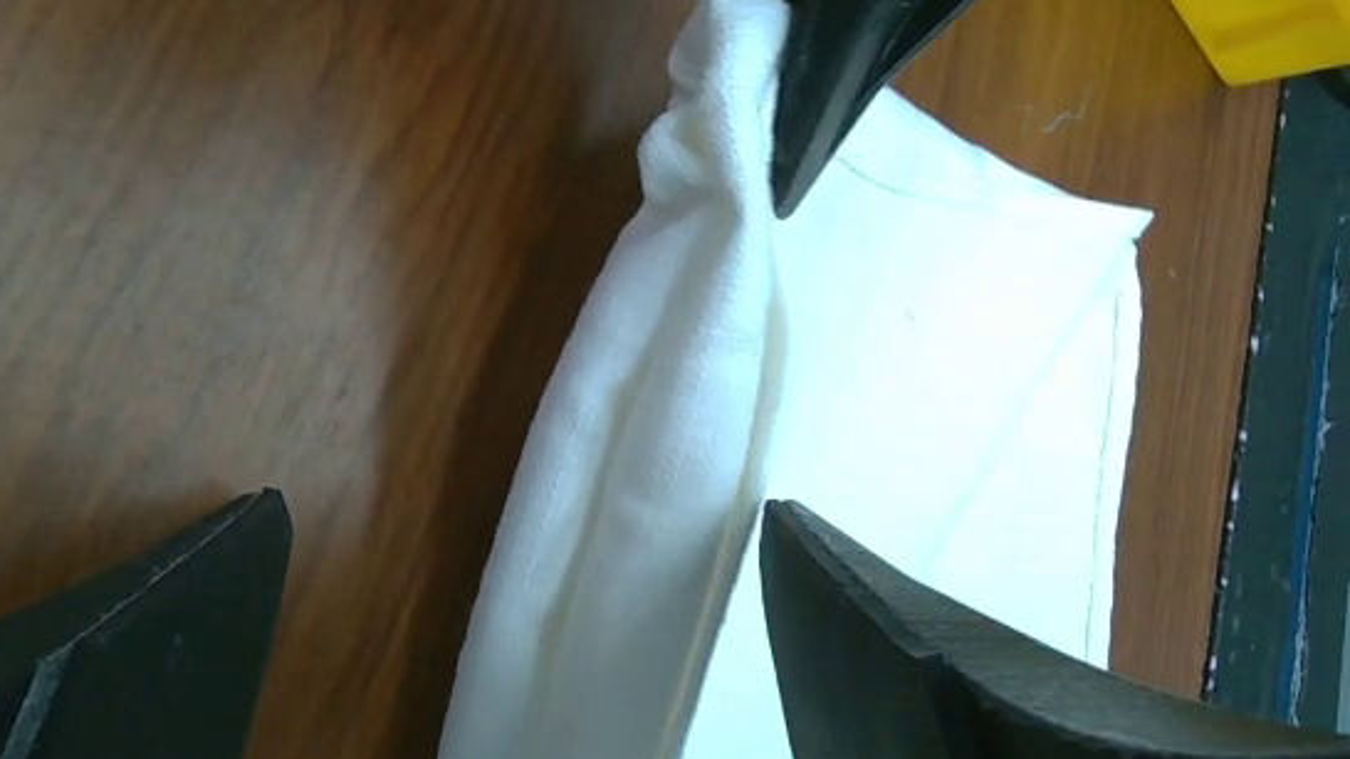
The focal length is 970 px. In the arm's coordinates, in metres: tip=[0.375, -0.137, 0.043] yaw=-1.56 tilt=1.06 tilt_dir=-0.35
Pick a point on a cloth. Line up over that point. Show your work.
Cloth: at (901, 357)
Spot straight below the gripper: (497, 521)
Offset right in the image ≈ 0.131 m
Offset up in the image ≈ 0.039 m
Image right, in the arm's axes = (cos(yaw), sin(yaw)) = (cos(-1.56), sin(-1.56)) = (0.011, -1.000)
Image up, in the arm's axes = (-sin(yaw), cos(yaw)) = (1.000, 0.011)
Move = offset right · image right + offset up · image up = 0.131 · (0.011, -1.000) + 0.039 · (1.000, 0.011) = (0.040, -0.131) m
New position = tip + move = (0.375, -0.137) + (0.040, -0.131) = (0.415, -0.268) m
Length of the move = √(0.040² + (-0.131)²) = 0.137 m
Lined up before moving (within 0.02 m)? 0.137 ≥ 0.02, so no
